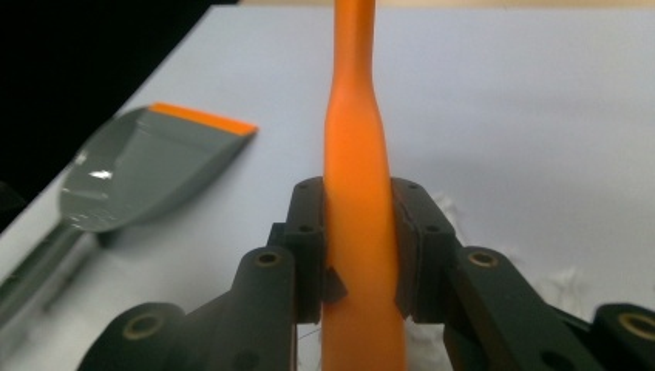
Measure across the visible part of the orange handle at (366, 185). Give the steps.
Actual size ≈ 1.9 cm
Edges: (323, 185), (391, 185)
Size in the image = 391 − 323 = 68 px
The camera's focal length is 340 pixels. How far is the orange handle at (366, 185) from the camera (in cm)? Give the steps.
Depth = focal length × actual size / size in the image = 340 × 1.9 / 68 = 9.5 cm
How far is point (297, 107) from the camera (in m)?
0.297
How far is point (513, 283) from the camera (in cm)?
6.2
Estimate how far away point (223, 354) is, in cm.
4.7
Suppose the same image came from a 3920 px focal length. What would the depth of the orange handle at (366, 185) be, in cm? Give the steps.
Depth = focal length × actual size / size in the image = 3920 × 1.9 / 68 = 109.5 cm
